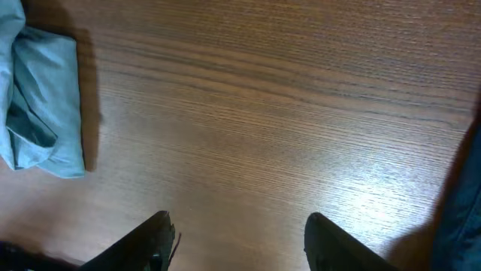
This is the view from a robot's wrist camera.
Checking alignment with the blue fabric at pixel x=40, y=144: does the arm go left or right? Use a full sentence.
The lateral correction needed for the blue fabric at pixel x=40, y=144 is to the left.
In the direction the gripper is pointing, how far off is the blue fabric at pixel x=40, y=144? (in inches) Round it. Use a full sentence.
Counting only the direction the gripper points, the blue fabric at pixel x=40, y=144 is ahead of the jaw tips by 6 inches.
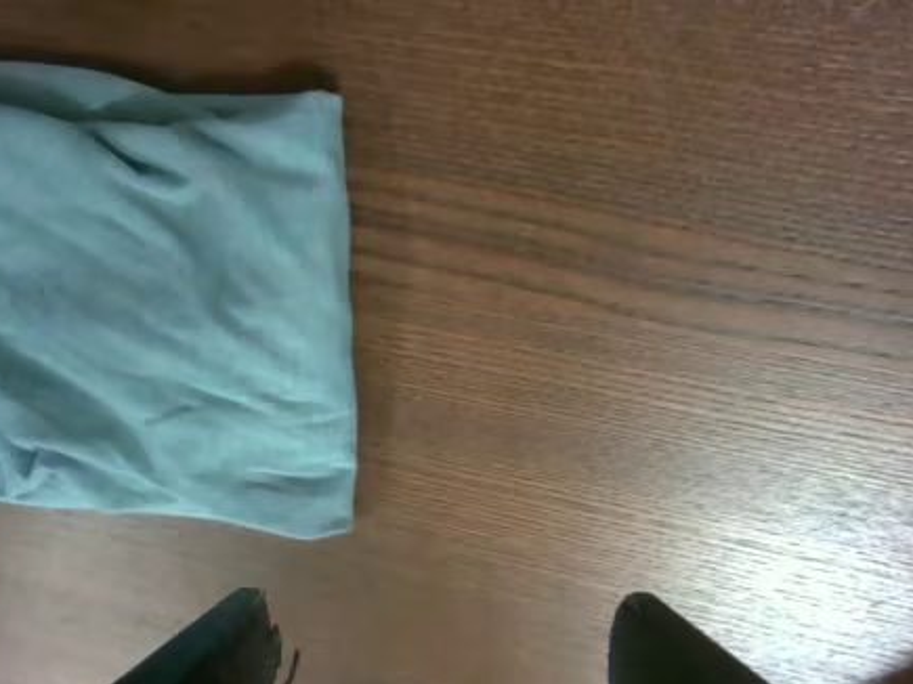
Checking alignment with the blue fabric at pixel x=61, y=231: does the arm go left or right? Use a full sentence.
The lateral correction needed for the blue fabric at pixel x=61, y=231 is to the left.
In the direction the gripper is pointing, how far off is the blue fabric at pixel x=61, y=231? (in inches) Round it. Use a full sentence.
Counting only the direction the gripper points, the blue fabric at pixel x=61, y=231 is ahead of the jaw tips by 6 inches.
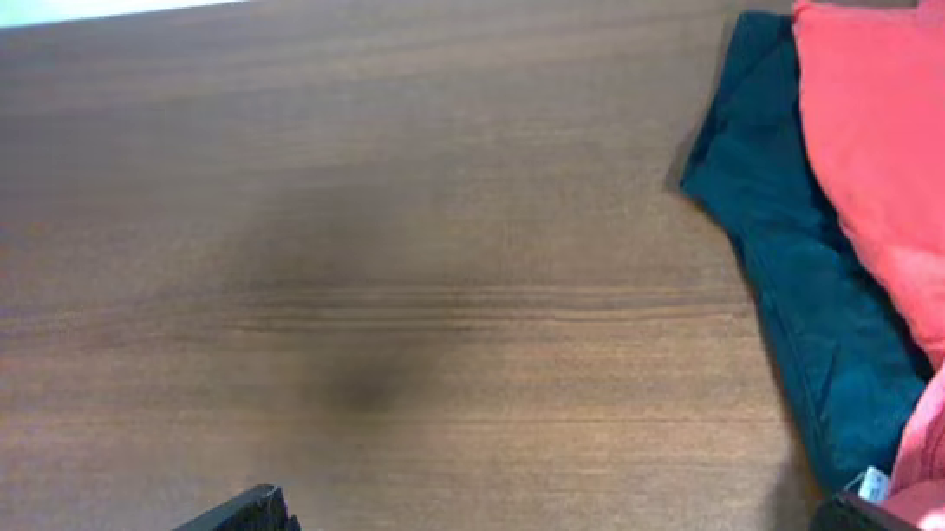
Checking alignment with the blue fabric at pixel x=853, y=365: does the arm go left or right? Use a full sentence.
The lateral correction needed for the blue fabric at pixel x=853, y=365 is to the right.
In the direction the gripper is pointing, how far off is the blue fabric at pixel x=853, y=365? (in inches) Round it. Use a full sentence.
Counting only the direction the gripper points, the blue fabric at pixel x=853, y=365 is ahead of the jaw tips by 9 inches.
